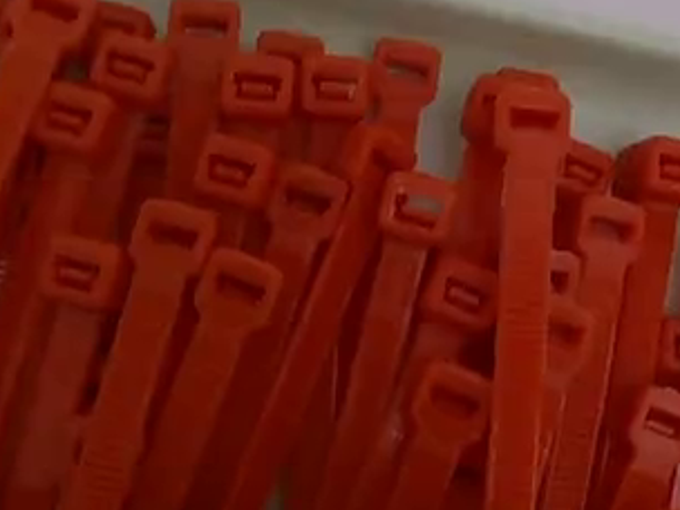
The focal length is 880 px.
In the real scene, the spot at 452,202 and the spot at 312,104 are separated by 22 millimetres, point to point.
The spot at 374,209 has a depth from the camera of 111 millimetres.
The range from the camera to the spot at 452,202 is 110 millimetres.
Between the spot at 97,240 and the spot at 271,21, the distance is 38 millimetres.
